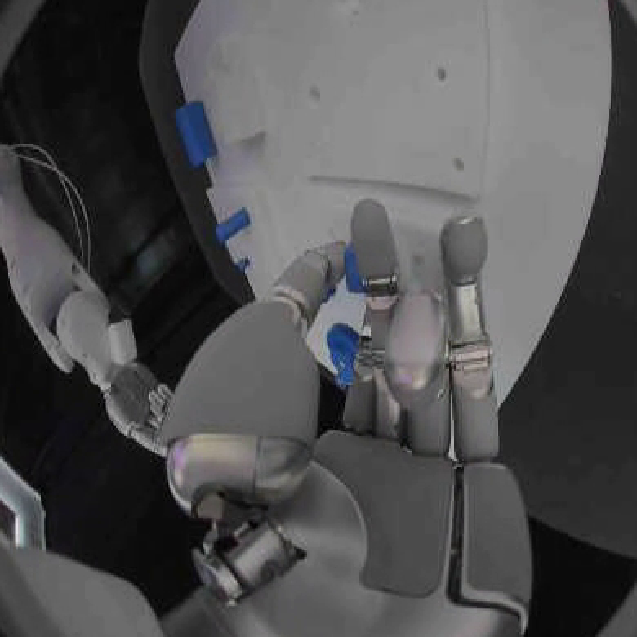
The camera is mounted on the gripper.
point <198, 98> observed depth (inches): 7
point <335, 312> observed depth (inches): 9
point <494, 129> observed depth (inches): 2
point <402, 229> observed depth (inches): 4
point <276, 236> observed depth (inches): 9
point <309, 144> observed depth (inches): 5
